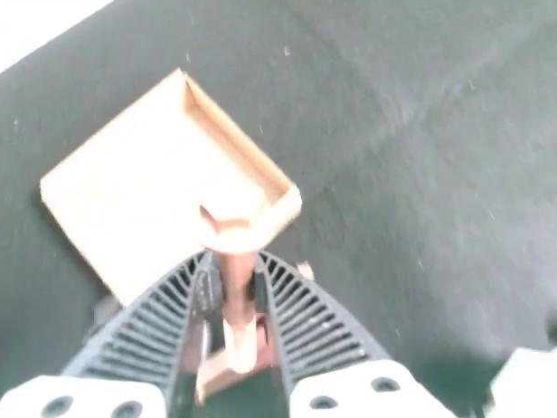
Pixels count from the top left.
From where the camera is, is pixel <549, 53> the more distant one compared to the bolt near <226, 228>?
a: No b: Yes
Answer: b
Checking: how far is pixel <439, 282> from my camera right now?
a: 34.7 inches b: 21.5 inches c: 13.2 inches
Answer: c
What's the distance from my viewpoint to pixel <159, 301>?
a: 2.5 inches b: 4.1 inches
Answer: b
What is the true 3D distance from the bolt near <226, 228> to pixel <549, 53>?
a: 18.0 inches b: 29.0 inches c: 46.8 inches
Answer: a
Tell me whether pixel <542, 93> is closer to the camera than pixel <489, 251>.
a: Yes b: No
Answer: b
